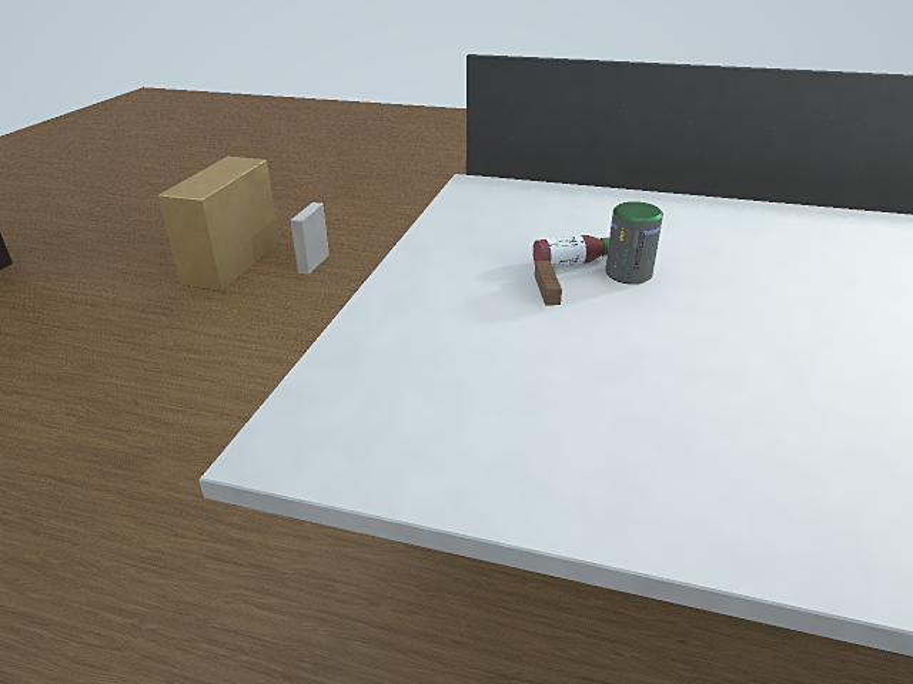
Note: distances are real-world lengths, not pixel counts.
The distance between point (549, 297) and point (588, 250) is 5.7 inches.
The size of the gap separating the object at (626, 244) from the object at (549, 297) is 3.6 inches.
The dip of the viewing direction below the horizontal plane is 33 deg.
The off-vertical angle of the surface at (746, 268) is 90 deg.
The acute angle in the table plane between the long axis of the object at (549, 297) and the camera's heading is 4 deg.
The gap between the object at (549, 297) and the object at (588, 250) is 0.4 inches.
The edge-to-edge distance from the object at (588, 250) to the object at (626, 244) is 0.4 inches.
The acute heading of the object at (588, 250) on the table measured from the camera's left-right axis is 14 deg.
